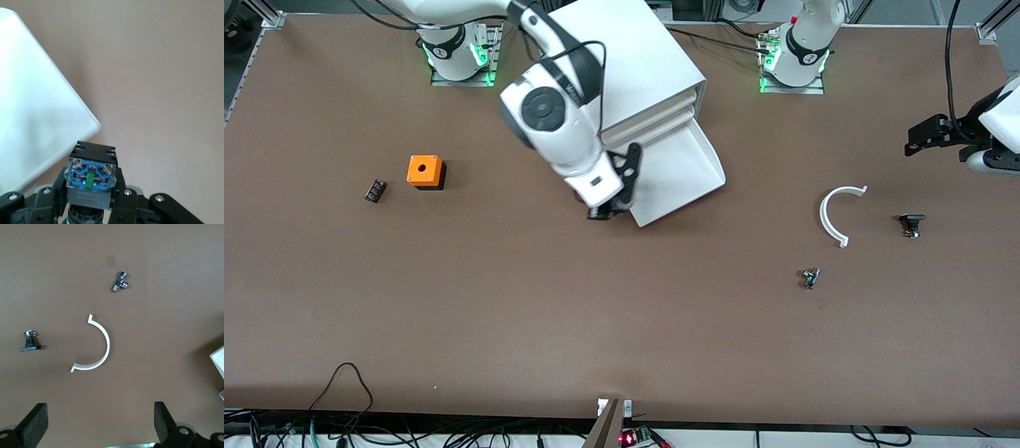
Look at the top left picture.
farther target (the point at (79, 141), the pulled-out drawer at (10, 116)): The pulled-out drawer at (10, 116).
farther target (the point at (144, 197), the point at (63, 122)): The point at (63, 122).
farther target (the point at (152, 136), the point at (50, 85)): The point at (152, 136).
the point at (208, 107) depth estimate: 38cm.
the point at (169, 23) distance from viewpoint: 40cm.
